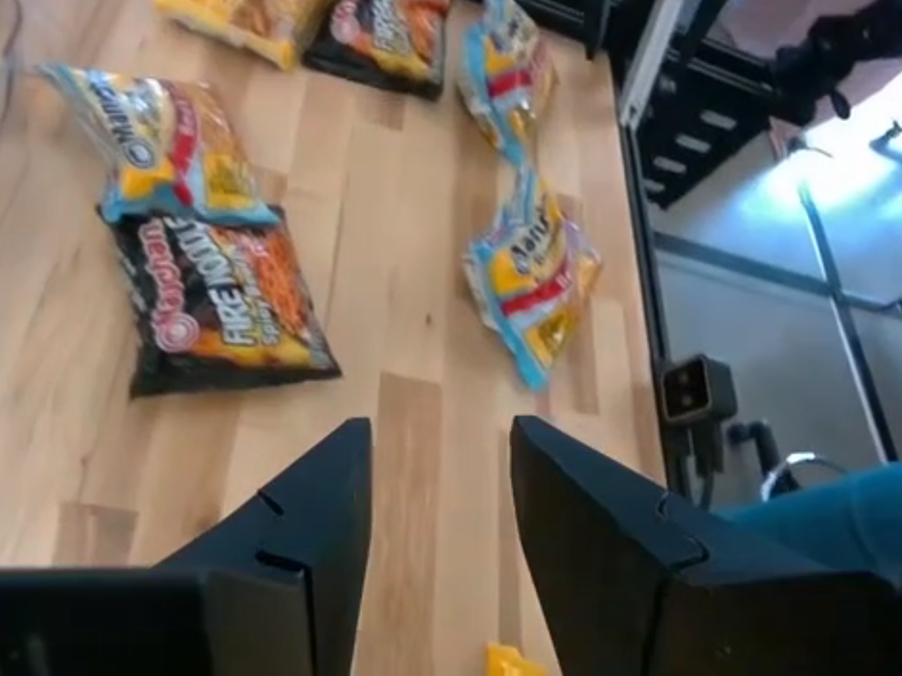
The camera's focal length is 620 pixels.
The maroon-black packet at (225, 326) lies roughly 0.265 m from the fingertips.
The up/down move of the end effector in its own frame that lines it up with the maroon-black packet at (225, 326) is 0.060 m down.
